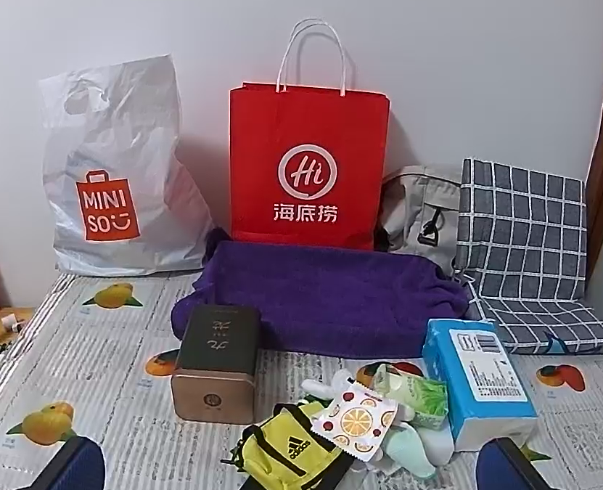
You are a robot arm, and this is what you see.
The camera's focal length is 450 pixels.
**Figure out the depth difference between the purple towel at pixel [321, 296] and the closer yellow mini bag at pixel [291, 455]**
about 27.0cm

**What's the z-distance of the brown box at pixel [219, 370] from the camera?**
about 40.0cm

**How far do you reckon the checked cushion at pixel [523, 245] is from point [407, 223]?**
about 19.4cm

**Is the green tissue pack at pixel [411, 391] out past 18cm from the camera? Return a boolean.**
true

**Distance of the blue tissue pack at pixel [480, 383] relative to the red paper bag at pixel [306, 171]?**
about 38.3cm

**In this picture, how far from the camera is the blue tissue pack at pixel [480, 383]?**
about 41.5cm

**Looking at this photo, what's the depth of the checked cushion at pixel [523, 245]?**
about 65.1cm

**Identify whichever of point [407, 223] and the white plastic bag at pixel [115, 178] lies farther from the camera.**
point [407, 223]

